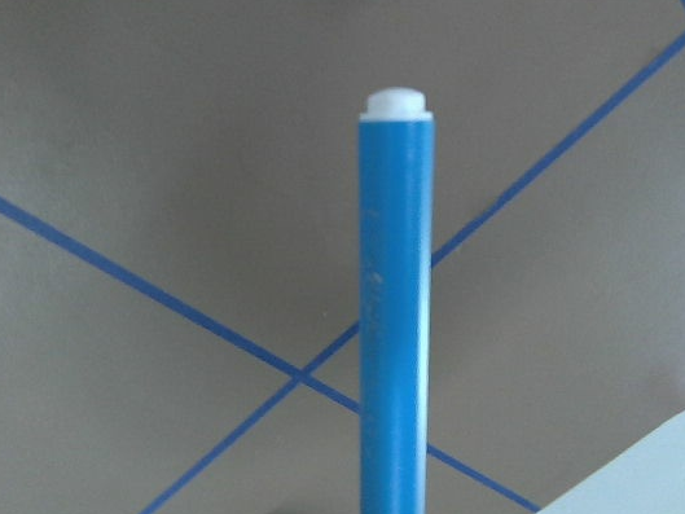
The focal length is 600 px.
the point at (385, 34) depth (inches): 14.4
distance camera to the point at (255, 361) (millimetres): 483
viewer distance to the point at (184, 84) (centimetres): 35.2
